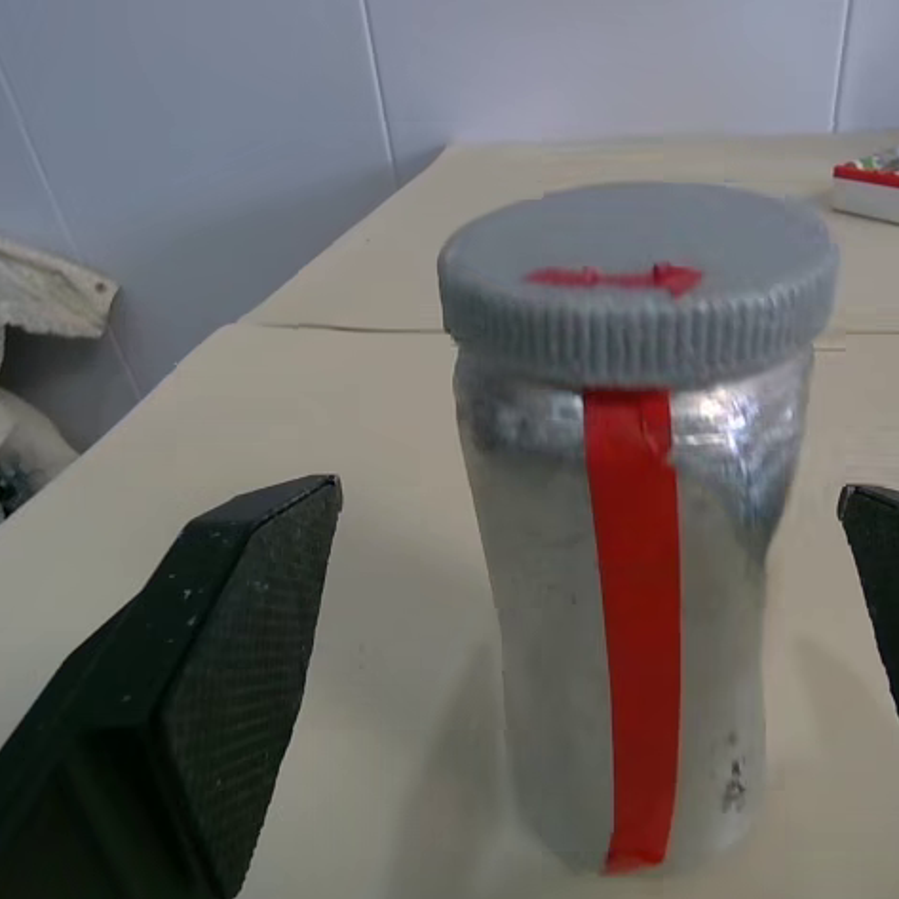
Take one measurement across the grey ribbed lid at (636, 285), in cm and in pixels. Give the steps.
Physical size ≈ 4.2 cm
Edge pixels: (441, 285), (833, 285)
Size in pixels = 833 − 441 = 392 px
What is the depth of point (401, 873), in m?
0.126
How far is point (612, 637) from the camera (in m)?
0.093
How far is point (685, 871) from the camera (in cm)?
12.0
